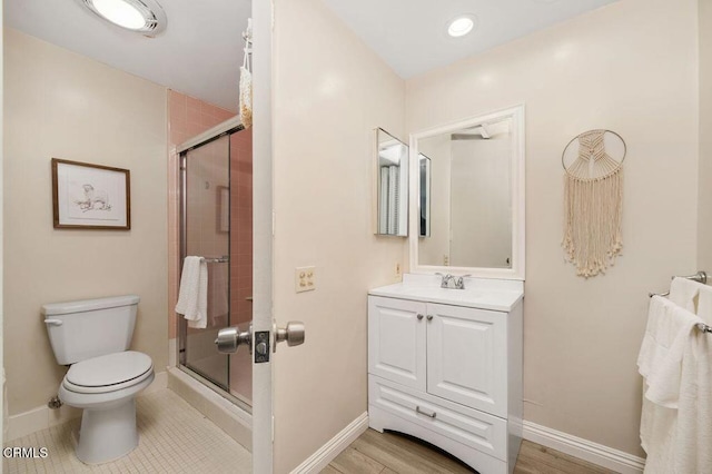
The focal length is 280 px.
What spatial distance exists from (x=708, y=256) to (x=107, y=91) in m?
2.30

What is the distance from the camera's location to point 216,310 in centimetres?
185

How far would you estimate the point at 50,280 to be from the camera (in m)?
0.73

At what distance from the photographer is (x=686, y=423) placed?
878 millimetres

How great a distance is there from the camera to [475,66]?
1.88 metres

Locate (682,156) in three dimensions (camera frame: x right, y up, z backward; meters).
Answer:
(1.54, 0.38, -1.34)

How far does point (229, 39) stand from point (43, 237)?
1.40 metres

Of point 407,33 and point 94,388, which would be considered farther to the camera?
point 407,33

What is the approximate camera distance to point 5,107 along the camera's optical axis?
1.81 ft

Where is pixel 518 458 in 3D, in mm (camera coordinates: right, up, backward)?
(879, -1198, -1525)

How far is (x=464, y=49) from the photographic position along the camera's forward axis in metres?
1.84

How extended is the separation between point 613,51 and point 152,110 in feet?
7.19

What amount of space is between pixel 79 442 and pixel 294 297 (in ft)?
2.66

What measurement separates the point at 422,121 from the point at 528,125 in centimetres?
71

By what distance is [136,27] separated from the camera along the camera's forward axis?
3.51 ft

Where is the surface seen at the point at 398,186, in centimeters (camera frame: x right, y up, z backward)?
(31, 36, -202)

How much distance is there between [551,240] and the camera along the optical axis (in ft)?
5.39

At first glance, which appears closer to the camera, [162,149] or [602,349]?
[162,149]

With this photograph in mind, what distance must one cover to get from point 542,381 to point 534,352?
0.16 m

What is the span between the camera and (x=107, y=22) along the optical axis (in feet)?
2.94

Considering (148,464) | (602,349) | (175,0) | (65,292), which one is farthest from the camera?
(602,349)

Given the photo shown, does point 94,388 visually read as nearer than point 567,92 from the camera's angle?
Yes

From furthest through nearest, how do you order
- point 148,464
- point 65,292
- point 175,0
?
1. point 175,0
2. point 148,464
3. point 65,292
